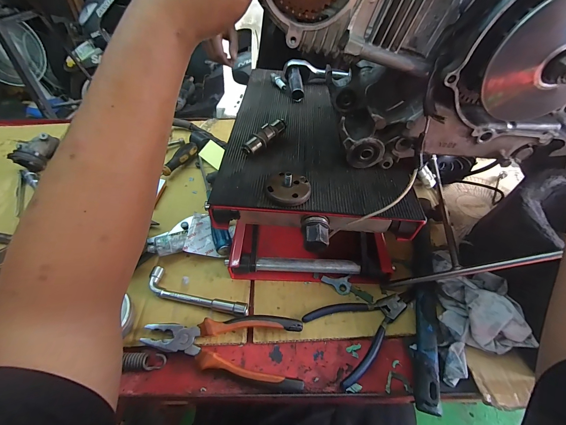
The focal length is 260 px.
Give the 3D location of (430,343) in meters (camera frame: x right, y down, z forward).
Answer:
(0.173, 0.154, 0.309)

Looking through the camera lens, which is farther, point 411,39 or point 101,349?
point 411,39

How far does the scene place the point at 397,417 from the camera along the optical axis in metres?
0.542

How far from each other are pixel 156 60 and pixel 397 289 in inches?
14.90

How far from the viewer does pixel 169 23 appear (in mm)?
190

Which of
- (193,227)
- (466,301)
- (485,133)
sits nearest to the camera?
(485,133)

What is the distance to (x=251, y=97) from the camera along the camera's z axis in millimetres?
424

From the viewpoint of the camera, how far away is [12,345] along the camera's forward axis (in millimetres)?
173

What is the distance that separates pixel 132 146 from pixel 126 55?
6.4 cm

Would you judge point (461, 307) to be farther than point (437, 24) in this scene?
Yes

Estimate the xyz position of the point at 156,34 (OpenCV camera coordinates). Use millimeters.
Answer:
(-91, -129, 190)

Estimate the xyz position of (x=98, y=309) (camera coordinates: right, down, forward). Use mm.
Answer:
(-142, 75, 201)

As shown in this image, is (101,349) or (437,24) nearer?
(101,349)

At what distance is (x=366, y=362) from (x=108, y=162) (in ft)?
1.092

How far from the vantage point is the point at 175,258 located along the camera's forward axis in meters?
0.415

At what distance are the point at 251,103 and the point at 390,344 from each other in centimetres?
39.7

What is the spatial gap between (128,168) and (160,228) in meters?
0.277

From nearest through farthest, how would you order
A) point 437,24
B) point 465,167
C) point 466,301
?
point 437,24 → point 466,301 → point 465,167

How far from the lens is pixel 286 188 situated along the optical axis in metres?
0.280

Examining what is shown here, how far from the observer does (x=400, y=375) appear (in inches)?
12.41

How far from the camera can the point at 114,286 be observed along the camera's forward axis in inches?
8.28

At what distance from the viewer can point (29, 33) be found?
1.882 m

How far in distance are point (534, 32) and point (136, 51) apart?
30.2 cm
